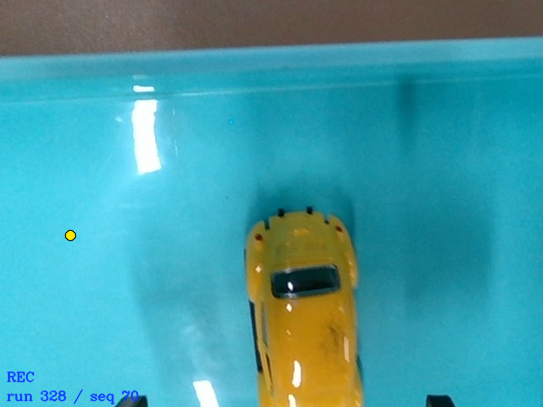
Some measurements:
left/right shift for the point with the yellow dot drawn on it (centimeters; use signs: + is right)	-8.8
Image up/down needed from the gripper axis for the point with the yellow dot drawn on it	up
